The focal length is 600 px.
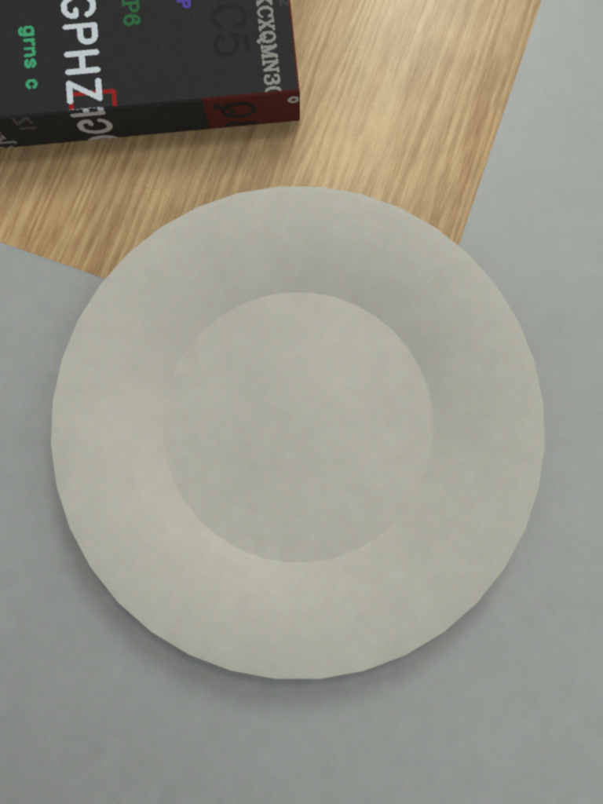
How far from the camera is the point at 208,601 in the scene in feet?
0.816

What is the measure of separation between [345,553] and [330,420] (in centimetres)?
5.7

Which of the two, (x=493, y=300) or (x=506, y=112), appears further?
(x=506, y=112)

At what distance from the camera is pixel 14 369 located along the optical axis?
270 mm

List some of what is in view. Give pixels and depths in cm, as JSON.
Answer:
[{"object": "plate", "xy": [297, 433], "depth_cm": 26.3}]

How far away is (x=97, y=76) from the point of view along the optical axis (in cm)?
25.8

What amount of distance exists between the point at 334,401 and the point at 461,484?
6.5 centimetres

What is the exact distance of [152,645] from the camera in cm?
25.8

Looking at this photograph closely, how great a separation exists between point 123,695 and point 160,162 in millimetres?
238

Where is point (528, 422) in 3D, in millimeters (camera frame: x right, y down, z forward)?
(96, 9, 254)

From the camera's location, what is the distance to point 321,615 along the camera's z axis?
24.9 cm

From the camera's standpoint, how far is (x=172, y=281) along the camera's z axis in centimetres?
26.2

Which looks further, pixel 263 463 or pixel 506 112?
pixel 506 112

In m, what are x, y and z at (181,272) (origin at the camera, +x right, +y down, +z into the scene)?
(-0.052, -0.056, 0.262)

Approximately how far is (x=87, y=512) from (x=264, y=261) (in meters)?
0.131

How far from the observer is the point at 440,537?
9.94 inches

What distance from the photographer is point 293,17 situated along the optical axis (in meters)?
0.286
